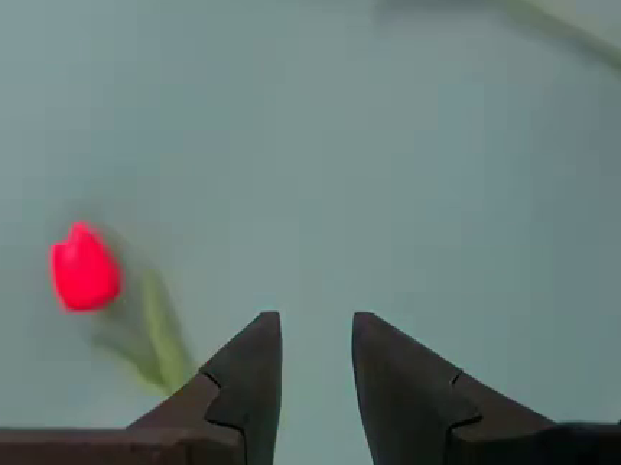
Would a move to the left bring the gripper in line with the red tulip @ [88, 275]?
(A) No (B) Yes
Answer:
B
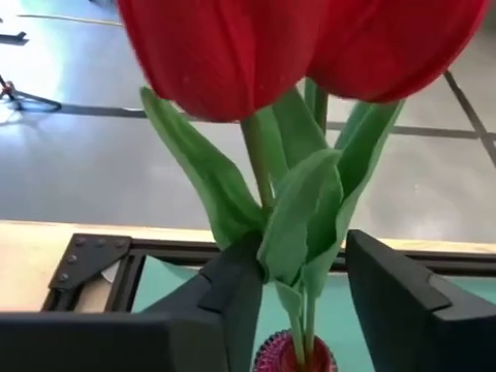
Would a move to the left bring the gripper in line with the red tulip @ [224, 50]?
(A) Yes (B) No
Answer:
A
